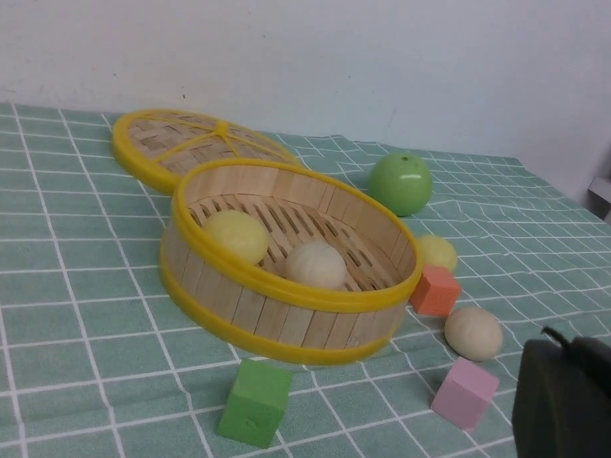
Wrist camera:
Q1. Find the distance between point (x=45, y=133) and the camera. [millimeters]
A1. 643 mm from the camera.

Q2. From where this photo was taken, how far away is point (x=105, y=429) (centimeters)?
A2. 34.4 cm.

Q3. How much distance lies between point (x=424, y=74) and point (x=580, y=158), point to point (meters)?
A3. About 0.555 m.

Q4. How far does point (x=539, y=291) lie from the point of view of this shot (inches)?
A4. Approximately 27.3 in.

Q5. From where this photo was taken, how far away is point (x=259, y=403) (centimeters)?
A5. 35.4 cm from the camera.

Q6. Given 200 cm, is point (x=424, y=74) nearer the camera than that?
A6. yes

